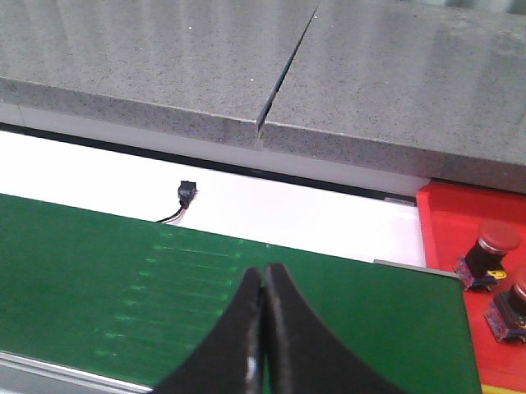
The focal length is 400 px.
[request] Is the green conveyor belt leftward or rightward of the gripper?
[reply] left
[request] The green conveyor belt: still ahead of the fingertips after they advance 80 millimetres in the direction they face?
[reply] yes
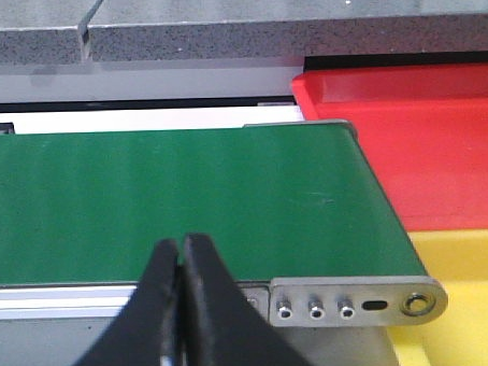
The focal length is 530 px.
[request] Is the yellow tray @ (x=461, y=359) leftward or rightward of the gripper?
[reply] right
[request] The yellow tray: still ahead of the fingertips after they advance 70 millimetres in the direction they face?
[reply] yes
